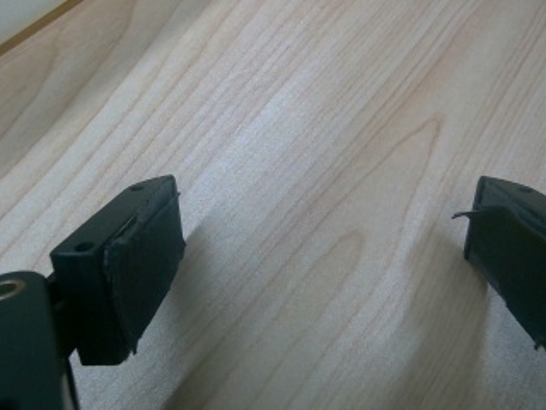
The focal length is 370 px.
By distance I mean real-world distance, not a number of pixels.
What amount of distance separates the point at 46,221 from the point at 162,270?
2.00 inches

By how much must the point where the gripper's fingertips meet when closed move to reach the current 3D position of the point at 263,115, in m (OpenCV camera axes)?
(-0.020, -0.031, 0.011)

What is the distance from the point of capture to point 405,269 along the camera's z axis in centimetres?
9.7

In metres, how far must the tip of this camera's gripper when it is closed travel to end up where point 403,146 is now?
0.031

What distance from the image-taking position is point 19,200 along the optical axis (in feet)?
0.370

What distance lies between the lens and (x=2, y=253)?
0.106 metres

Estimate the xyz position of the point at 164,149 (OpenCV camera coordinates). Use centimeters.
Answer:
(-3.4, -1.7, 11.8)

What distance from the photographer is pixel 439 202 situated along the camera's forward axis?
0.344ft

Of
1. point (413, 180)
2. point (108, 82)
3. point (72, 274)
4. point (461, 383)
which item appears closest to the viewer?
point (72, 274)

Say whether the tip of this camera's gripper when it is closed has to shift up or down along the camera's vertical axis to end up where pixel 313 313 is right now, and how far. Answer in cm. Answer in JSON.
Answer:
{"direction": "down", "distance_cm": 2.6}

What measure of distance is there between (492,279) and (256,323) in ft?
0.187

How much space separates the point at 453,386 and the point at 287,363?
40 millimetres

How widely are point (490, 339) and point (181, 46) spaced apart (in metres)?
0.134

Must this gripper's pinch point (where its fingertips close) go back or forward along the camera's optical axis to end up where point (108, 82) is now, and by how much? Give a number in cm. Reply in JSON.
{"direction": "forward", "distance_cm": 2.0}

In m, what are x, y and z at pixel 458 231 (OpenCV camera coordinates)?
(0.052, 0.007, 0.101)

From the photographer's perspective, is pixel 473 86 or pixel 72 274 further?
pixel 473 86

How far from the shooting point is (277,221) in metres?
0.105

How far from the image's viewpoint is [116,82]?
13.0 centimetres

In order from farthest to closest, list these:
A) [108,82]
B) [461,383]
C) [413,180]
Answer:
[108,82] → [413,180] → [461,383]

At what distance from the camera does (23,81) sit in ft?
0.435

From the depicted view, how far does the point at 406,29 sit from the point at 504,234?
9.7 centimetres

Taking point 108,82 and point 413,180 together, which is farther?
point 108,82

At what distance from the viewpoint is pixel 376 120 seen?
0.118 meters

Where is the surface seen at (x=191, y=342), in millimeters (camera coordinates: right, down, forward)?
(-20, 34, 93)

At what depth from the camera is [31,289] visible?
2.29 inches
